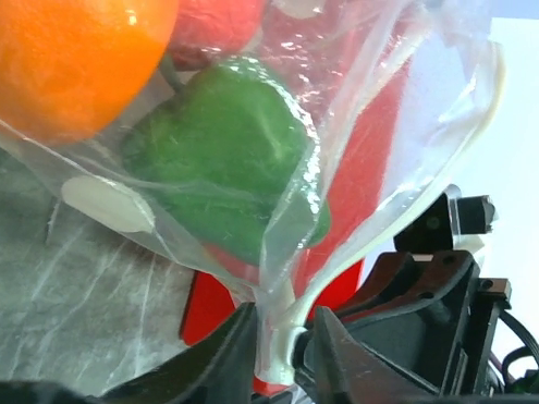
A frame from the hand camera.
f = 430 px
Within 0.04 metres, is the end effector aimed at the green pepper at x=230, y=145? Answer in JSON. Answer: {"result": false}
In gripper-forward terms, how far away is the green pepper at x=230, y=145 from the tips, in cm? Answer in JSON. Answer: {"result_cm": 2.3}
